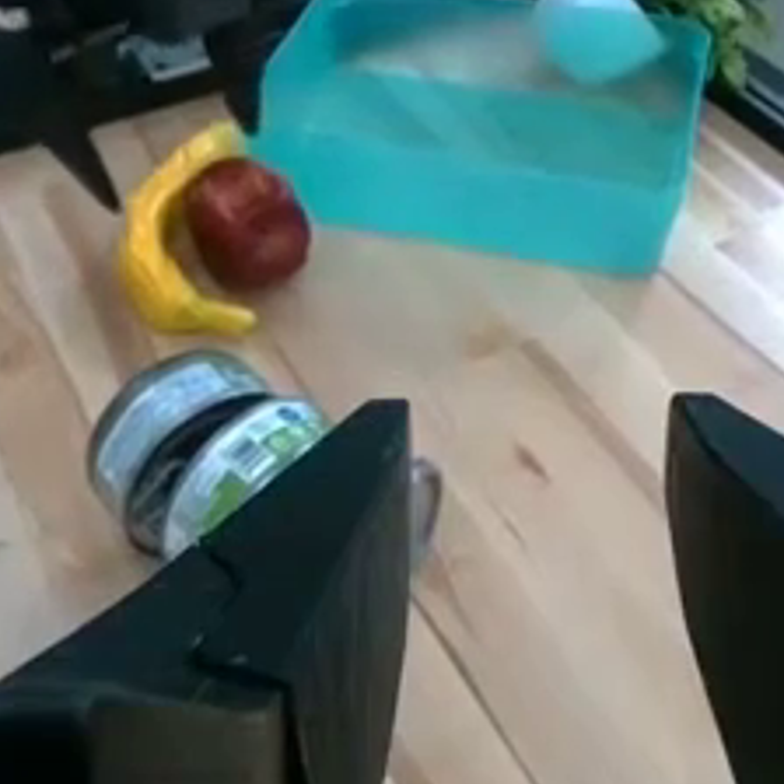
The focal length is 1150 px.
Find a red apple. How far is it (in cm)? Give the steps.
Position in the image: (239, 204)
Opposite edges: (217, 163), (276, 282)
Span in pixels = √((276 - 217)² + (282 - 163)²) = 133 px
True span ≈ 7.2 cm
Depth = focal length · true span / span in pixels = 1150 · 7.2 / 133 = 62.3 cm
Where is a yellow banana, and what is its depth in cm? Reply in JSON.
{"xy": [176, 309], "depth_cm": 58.5}
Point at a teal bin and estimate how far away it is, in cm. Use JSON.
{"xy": [372, 103], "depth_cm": 76.3}
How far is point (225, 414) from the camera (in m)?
0.446
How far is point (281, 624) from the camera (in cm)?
6.4
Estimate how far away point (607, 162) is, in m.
0.718
